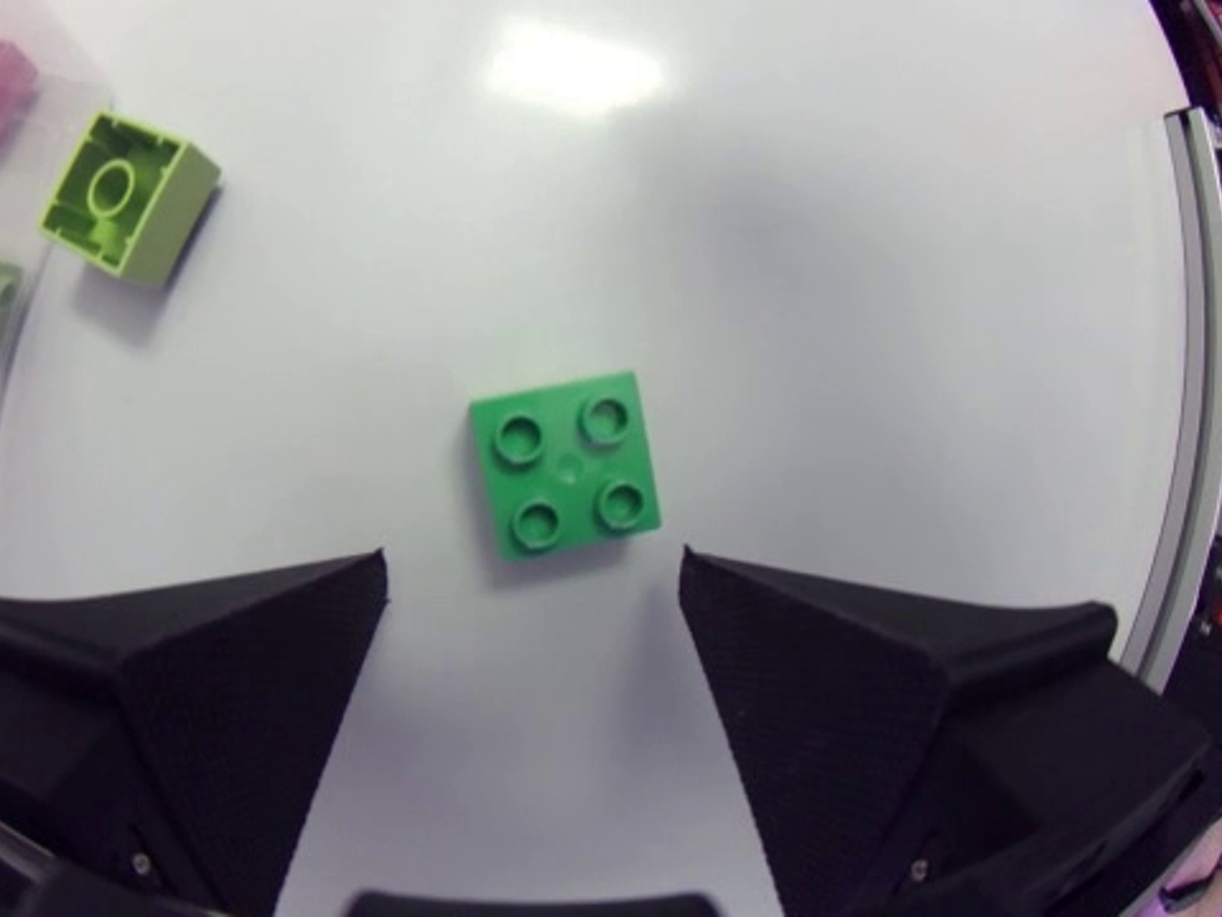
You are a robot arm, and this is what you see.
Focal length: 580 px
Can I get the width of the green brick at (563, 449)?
roughly 0.031 m

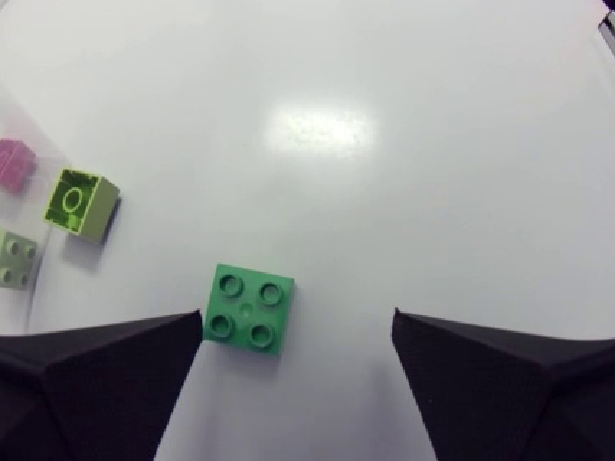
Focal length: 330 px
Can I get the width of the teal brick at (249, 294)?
roughly 0.032 m

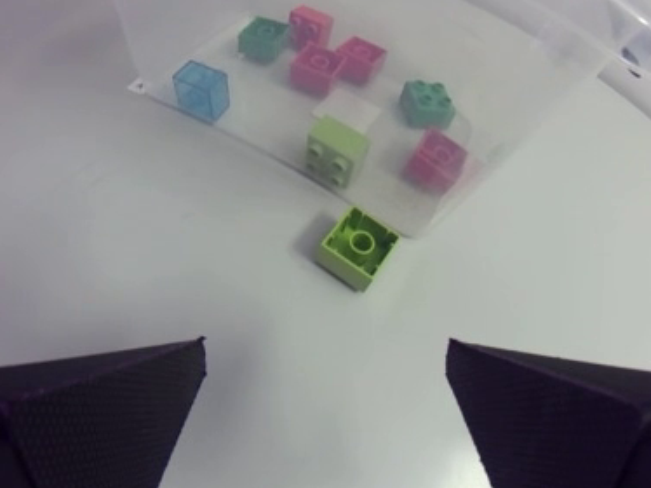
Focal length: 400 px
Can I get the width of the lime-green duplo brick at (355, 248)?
roughly 0.033 m

